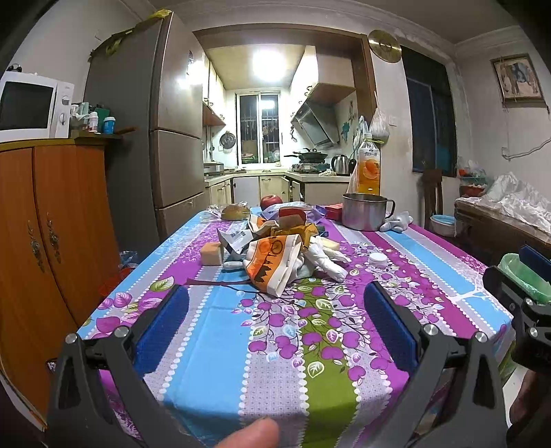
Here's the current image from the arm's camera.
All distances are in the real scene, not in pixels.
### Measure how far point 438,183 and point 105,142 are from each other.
2.4 metres

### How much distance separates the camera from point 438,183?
1.5 metres

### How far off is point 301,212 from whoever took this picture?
0.3 metres

